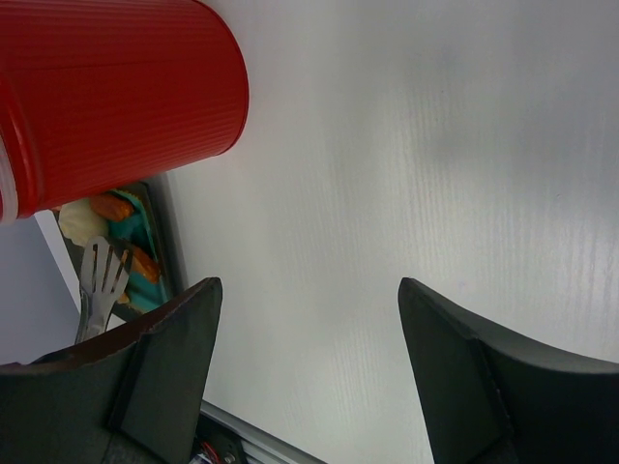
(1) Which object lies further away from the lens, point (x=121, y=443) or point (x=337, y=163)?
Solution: Point (x=337, y=163).
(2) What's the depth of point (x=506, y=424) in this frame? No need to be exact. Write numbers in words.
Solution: Seven centimetres.
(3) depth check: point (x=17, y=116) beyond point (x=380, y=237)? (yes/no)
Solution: No.
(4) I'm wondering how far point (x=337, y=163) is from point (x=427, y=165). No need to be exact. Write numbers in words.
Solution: Six centimetres.
